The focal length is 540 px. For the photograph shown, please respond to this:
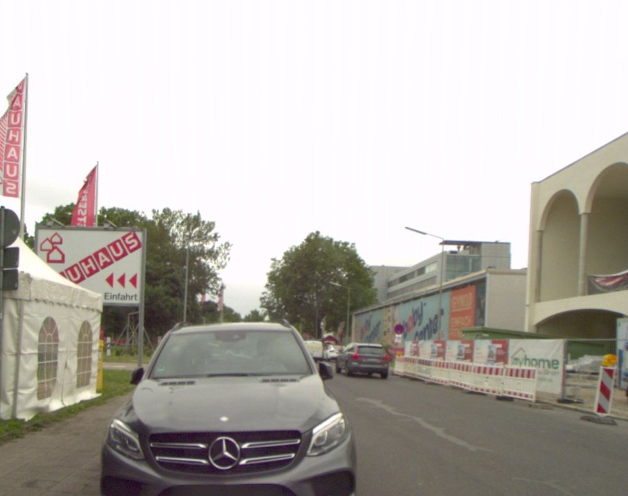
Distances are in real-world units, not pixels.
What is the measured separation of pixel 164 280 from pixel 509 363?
153ft

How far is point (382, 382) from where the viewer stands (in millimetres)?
23116

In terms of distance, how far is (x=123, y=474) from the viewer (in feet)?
10.9

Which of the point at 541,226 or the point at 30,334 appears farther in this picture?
the point at 541,226

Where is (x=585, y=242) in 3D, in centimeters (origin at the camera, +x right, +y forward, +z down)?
(1355, 3062, 8)

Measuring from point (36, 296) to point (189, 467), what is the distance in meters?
6.27

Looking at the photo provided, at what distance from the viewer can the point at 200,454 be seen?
125 inches

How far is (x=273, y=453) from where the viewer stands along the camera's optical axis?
331cm

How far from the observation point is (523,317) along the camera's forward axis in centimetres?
4007

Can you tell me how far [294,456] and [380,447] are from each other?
5130 mm

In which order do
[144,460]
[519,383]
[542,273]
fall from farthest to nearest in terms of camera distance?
[542,273]
[519,383]
[144,460]

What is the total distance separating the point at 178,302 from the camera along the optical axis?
5876 cm

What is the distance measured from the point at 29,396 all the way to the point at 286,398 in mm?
5621

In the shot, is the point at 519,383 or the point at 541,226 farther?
the point at 541,226

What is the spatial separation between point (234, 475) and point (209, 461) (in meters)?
0.18

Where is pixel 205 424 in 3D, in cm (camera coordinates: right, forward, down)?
(-78, 359, 124)

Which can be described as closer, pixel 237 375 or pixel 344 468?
pixel 344 468

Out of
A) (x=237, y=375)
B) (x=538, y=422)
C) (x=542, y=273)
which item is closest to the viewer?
(x=237, y=375)

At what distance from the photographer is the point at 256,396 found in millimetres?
4399

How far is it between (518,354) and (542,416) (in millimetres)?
6765

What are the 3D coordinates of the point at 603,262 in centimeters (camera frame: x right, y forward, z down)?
(1671, 3528, 123)

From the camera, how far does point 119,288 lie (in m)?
19.4

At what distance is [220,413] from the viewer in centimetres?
380
